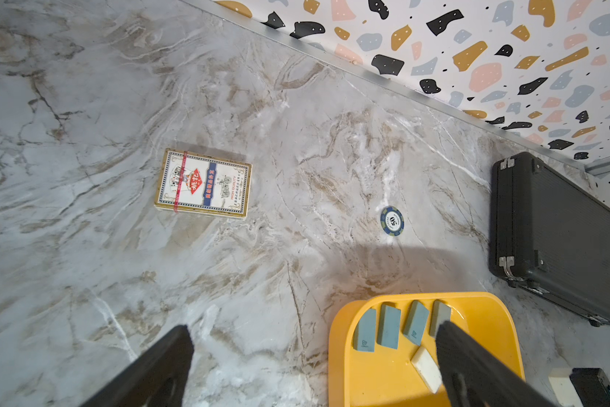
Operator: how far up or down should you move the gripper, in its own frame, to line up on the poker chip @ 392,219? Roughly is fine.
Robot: down: 4 inches
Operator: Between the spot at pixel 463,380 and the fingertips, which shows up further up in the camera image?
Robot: the fingertips
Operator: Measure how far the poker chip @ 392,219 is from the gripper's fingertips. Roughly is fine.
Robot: 11 inches
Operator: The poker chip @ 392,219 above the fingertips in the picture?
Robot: yes
